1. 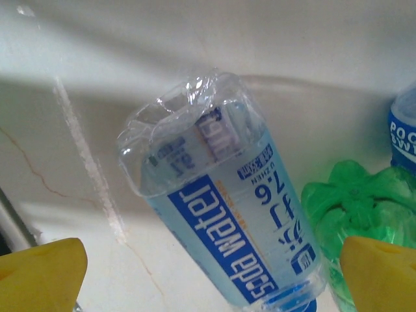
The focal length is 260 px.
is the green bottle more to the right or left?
Right
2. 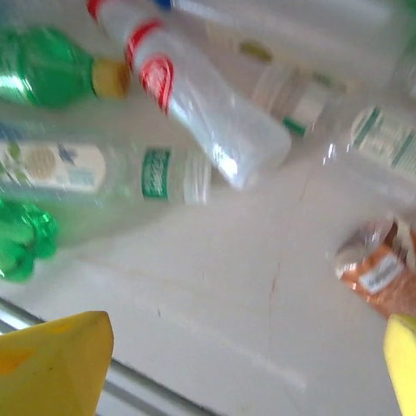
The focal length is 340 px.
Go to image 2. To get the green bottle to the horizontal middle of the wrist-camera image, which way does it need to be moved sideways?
Right
